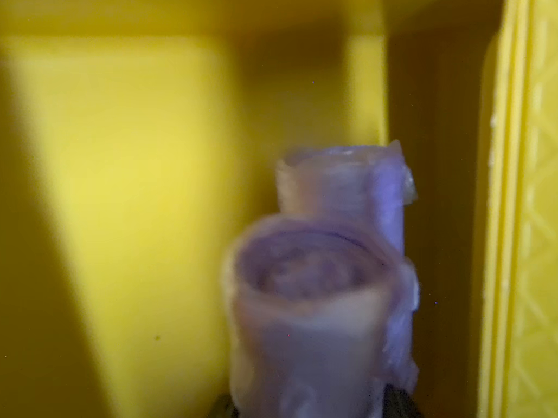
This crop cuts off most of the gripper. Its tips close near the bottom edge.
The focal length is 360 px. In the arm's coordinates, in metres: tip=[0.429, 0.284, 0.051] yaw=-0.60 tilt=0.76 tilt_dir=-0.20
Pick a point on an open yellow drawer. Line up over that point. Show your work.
Open yellow drawer: at (114, 136)
Going straight down, the gripper lands at: (229, 347)
Gap right in the picture ≈ -0.030 m
Gap up in the picture ≈ 0.065 m
Picture right, in the arm's axes = (cos(yaw), sin(yaw)) = (cos(-0.60), sin(-0.60)) = (0.825, -0.565)
Picture up, in the arm's axes = (-sin(yaw), cos(yaw)) = (0.565, 0.825)
Move = gap right × picture right + gap up × picture up = -0.030 × (0.825, -0.565) + 0.065 × (0.565, 0.825) = (0.012, 0.071) m
Target = tip + move = (0.429, 0.284) + (0.012, 0.071) = (0.441, 0.355) m
Length of the move = √(0.012² + 0.071²) = 0.072 m
Lined up before the move (within 0.02 m)? 0.072 ≥ 0.02, so no
